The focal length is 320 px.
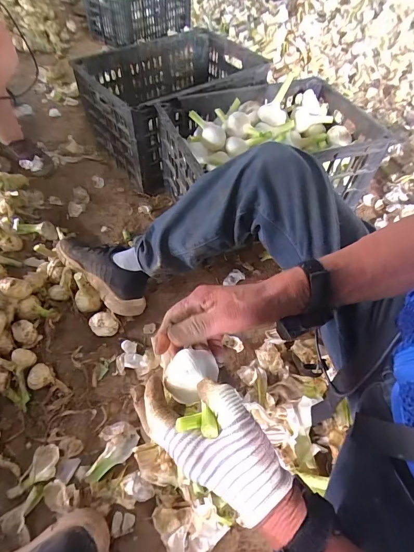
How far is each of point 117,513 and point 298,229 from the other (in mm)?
542

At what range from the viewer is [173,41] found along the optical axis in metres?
0.976

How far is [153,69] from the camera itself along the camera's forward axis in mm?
1028

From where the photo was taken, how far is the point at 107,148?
38.71 inches

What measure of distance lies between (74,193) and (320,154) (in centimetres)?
68.9

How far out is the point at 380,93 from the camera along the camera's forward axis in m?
1.350

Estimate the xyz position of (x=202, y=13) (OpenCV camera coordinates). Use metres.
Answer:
(-0.024, -1.428, 1.731)

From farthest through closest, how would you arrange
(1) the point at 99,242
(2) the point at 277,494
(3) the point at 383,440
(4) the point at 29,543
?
(1) the point at 99,242 → (4) the point at 29,543 → (3) the point at 383,440 → (2) the point at 277,494

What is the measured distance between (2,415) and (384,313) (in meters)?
0.665

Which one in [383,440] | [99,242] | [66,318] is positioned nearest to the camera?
[383,440]

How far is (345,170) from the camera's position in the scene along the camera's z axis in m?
0.753

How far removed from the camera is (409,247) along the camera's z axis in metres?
0.353

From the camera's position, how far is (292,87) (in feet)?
2.730

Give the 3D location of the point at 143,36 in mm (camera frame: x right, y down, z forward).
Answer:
(-282, -1069, 1422)

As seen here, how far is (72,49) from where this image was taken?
1.409 metres

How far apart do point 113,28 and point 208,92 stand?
2.963ft

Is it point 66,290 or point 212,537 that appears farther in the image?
point 66,290

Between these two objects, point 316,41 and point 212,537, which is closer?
point 212,537

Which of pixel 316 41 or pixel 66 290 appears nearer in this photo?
pixel 66 290

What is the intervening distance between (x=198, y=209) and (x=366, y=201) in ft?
2.111

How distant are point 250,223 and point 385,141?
0.414 m

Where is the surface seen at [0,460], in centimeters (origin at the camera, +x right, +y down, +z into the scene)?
(-35.1, 31.4, 54.2)

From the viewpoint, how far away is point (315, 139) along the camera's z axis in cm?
80.5
